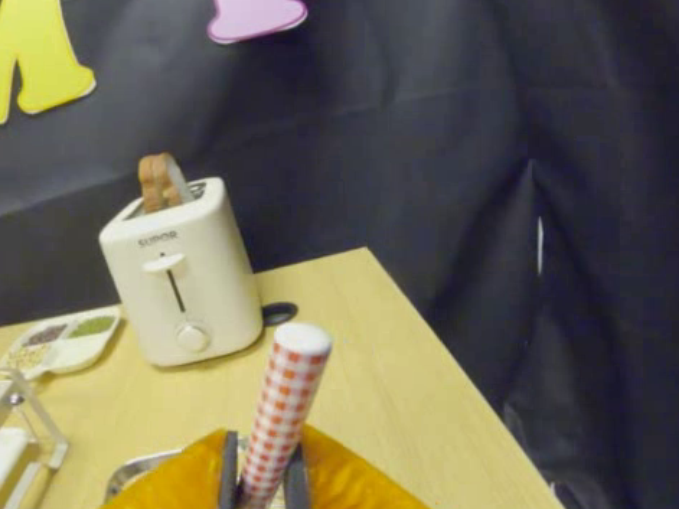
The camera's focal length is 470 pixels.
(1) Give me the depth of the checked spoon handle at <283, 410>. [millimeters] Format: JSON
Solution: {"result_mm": 101}
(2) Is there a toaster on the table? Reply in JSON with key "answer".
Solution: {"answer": "yes"}
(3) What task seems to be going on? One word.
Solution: cooking
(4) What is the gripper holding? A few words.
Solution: a red-and-white checked stick or handle
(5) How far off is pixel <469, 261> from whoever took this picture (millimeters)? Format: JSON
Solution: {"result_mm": 849}
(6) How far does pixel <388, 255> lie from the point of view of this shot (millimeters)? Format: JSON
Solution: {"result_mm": 817}
